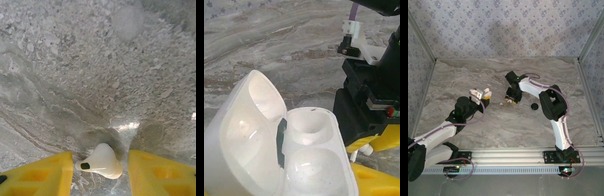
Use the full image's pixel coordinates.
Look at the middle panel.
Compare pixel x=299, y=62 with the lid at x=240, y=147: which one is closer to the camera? the lid at x=240, y=147
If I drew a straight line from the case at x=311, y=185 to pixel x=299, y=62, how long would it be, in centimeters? 35.2 centimeters
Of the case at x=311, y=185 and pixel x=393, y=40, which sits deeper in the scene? pixel x=393, y=40
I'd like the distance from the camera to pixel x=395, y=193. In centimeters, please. 7.5 centimeters
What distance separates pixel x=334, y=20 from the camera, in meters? 0.520 meters
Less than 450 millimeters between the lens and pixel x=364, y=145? yes
